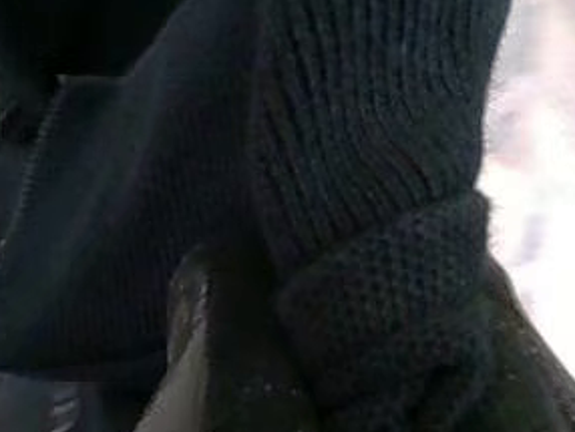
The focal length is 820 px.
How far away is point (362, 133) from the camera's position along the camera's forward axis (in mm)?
68

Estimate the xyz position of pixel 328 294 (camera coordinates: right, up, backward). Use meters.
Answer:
(0.003, -0.006, -0.064)

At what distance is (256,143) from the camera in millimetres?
70

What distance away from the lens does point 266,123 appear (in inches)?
2.74

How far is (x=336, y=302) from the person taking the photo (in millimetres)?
64

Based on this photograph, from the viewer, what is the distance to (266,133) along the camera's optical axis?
7.0 centimetres

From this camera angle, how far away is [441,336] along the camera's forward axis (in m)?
0.064

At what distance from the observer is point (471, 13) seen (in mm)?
69

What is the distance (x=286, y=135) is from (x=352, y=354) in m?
0.019

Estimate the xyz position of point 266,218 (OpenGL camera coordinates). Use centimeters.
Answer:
(-0.2, 0.0, -7.0)

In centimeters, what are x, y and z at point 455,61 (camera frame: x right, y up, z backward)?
(1.4, 1.3, -6.9)

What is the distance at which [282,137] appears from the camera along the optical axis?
69 mm

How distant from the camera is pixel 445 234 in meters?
0.065
